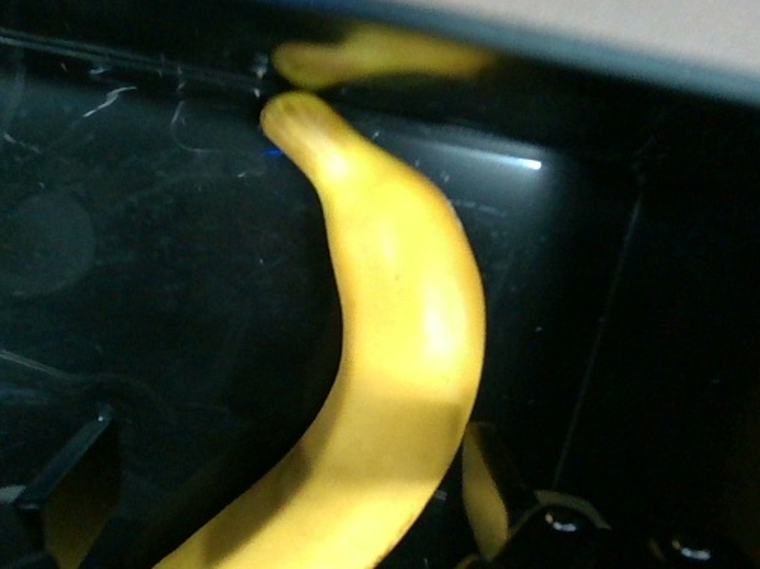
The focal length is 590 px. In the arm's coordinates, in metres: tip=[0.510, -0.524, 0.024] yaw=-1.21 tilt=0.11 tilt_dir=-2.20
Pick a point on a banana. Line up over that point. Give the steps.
Banana: pixel (392, 367)
Spot straight below the gripper: (291, 458)
Gap right in the image ≈ 0.026 m
Gap up in the image ≈ 0.032 m
Image right, in the arm's axes = (cos(yaw), sin(yaw)) = (cos(-1.21), sin(-1.21)) = (0.353, -0.936)
Image up, in the arm's axes = (-sin(yaw), cos(yaw)) = (0.936, 0.353)
Move = gap right · image right + gap up · image up = 0.026 · (0.353, -0.936) + 0.032 · (0.936, 0.353) = (0.039, -0.013) m
New position = tip + move = (0.510, -0.524) + (0.039, -0.013) = (0.549, -0.537) m
Length of the move = √(0.039² + (-0.013)²) = 0.041 m
Lined up to begin with (within 0.02 m)? 0.041 ≥ 0.02, so no
